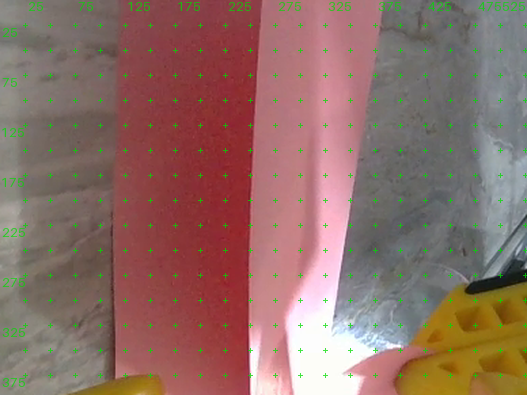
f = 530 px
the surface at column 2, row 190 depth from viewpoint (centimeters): 9.0
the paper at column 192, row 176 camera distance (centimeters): 11.5
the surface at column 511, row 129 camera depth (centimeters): 33.8
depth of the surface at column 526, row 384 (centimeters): 8.0
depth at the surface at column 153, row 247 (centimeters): 11.5
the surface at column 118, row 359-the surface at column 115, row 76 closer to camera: surface at column 115, row 76
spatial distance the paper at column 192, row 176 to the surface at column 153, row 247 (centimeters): 1.7
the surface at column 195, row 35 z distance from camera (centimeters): 10.7
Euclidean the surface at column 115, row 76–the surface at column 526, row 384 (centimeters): 8.8
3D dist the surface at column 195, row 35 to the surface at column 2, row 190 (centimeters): 4.6
